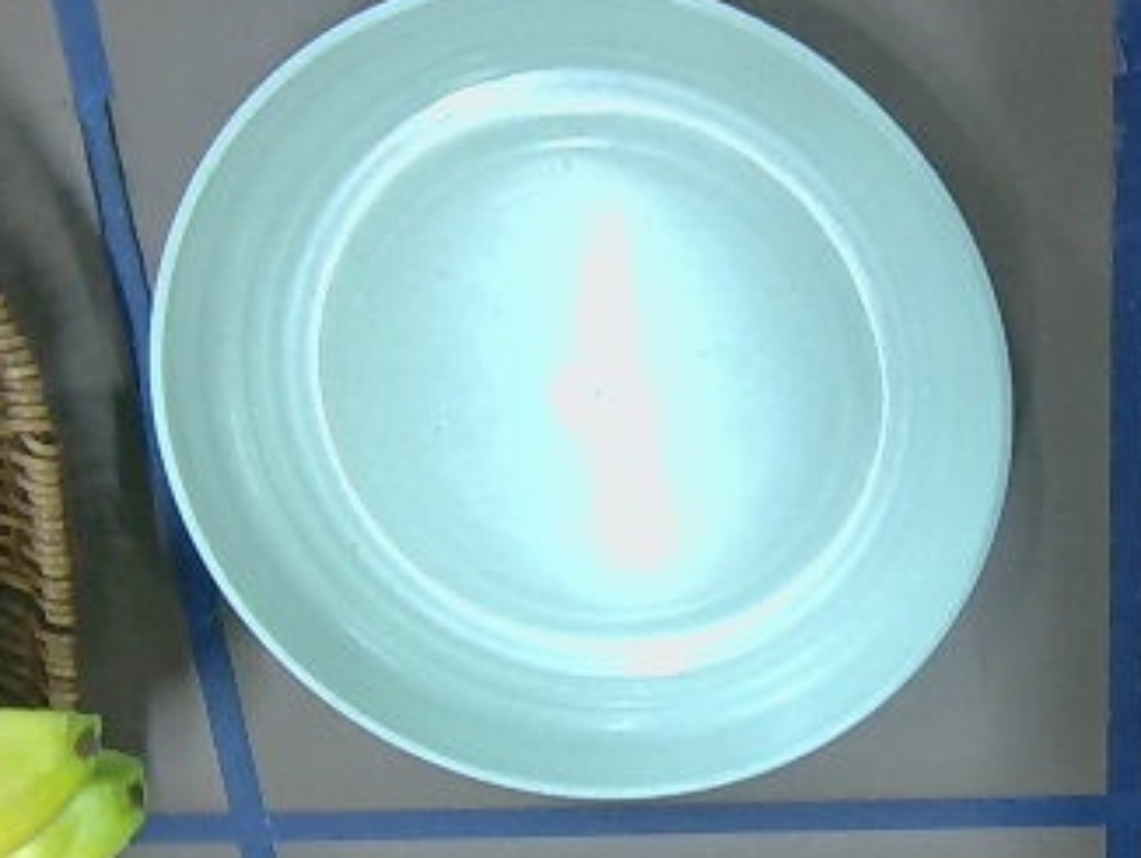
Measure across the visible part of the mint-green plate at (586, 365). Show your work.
Actual span ≈ 19.4 cm
Edge pixels: (151, 350), (1010, 416)
Span in pixels = √((1010 − 151)² + (416 − 350)²) = 862 px
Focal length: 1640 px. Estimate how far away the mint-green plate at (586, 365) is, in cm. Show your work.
Depth = focal length × actual span ÷ span in pixels = 1640 × 19.4 ÷ 862 = 36.9 cm
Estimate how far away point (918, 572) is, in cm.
38.5
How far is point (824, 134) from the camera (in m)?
0.349
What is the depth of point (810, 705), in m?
0.399
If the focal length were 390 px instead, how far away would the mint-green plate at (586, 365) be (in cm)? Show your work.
Depth = focal length × actual span ÷ span in pixels = 390 × 19.4 ÷ 862 = 8.8 cm
